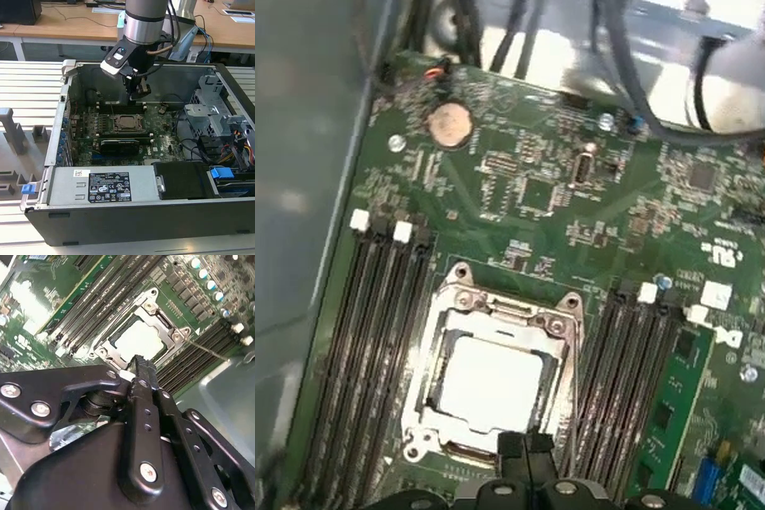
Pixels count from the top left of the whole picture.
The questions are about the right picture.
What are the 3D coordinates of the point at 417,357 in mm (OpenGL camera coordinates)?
(-45, -50, -243)

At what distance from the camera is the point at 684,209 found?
243mm

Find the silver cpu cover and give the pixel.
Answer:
(565, 318)

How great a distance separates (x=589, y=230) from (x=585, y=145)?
0.041 meters

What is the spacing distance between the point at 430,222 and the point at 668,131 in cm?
11.8

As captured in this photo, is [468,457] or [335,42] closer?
[335,42]

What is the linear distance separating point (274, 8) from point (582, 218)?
153 millimetres

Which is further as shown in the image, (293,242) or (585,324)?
(585,324)

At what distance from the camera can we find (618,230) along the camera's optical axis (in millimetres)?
243

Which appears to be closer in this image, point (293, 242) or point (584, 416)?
point (293, 242)

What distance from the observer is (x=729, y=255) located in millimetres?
243

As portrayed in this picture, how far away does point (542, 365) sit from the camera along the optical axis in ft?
0.784

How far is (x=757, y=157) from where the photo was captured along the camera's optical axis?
0.241 meters

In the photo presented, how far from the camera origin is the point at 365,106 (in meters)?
0.236

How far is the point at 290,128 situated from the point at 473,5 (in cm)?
12.1

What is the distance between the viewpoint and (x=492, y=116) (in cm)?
24.1

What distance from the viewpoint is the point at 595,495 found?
109 millimetres

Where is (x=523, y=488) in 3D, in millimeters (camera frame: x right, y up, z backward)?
(3, -53, -112)
